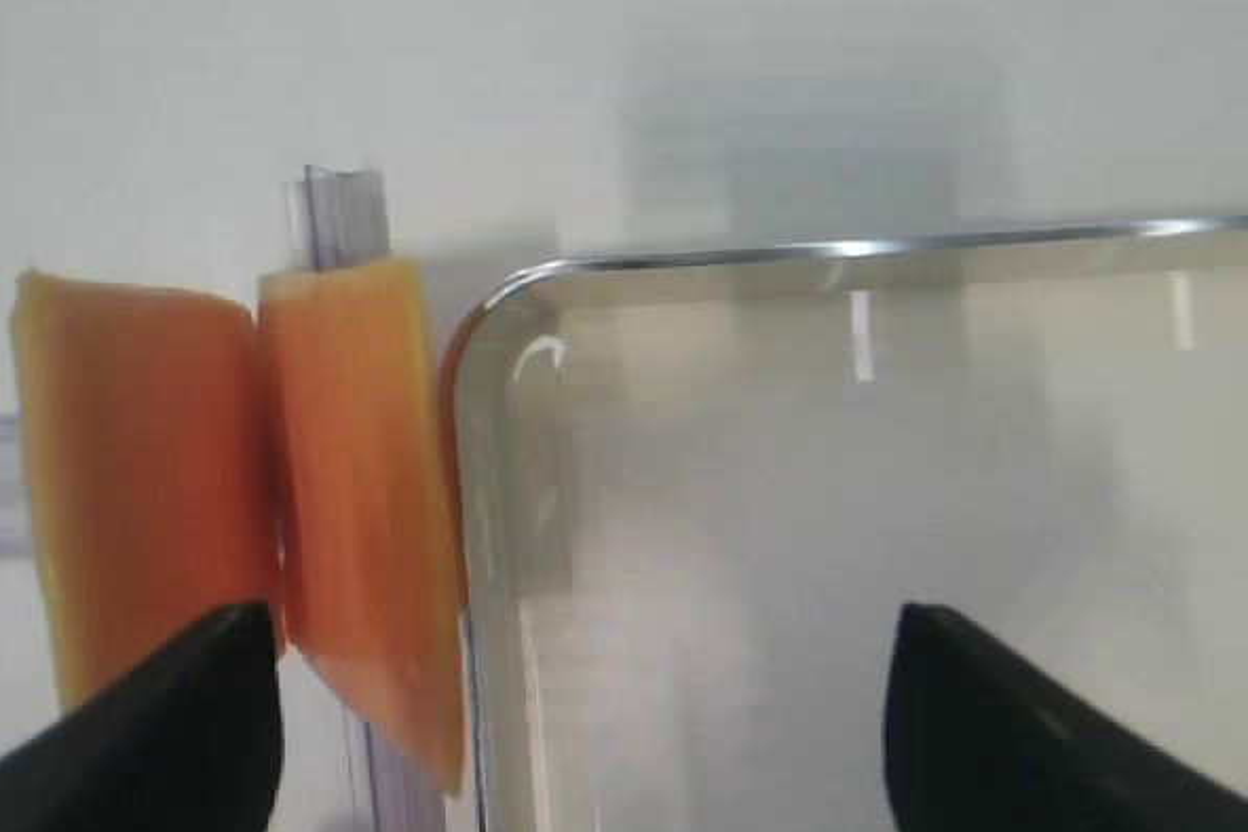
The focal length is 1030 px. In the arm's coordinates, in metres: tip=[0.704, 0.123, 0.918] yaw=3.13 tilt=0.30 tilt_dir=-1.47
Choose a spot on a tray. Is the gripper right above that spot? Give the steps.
Tray: at (733, 452)
Where the gripper would land: (592, 484)
Gap right in the picture ≈ 0.033 m
Gap up in the picture ≈ 0.007 m
Picture right, in the arm's axes = (cos(yaw), sin(yaw)) = (cos(3.13), sin(3.13)) = (-1.000, 0.012)
Picture up, in the arm's axes = (-sin(yaw), cos(yaw)) = (-0.012, -1.000)
Move = gap right * picture right + gap up * picture up = 0.033 * (-1.000, 0.012) + 0.007 * (-0.012, -1.000) = (-0.033, -0.007) m
Target = tip + move = (0.704, 0.123) + (-0.033, -0.007) = (0.671, 0.116) m
Distance to move = sqrt((-0.033)^2 + (-0.007)^2) = 0.034 m
Lined up (within 0.02 m)? 0.034 >= 0.02, so no
